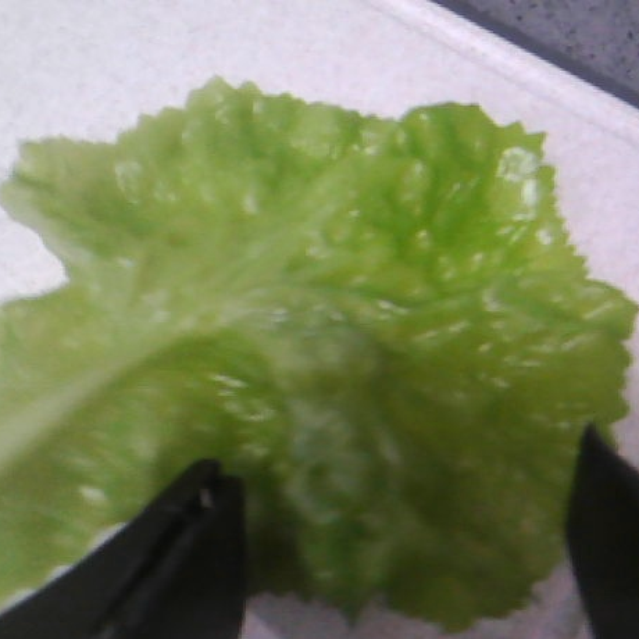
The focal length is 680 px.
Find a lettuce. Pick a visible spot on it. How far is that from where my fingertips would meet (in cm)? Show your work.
Where the fingertips would meet: at (406, 505), depth: about 11.7 cm
Lettuce: at (310, 361), depth: about 12.0 cm
Forward = object depth - fingertip depth = 12.0 - 11.7 = 0.3 cm
Right of the fingertips: about -1.7 cm
Down from the fingertips: about -2.4 cm
Total distance = sqrt(forward^2 + right^2 + down^2) = sqrt(0.3^2 + (-1.7)^2 + (-2.4)^2) = 3.0 cm
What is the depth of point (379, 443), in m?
0.118
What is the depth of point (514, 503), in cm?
12.3
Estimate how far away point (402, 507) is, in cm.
11.7
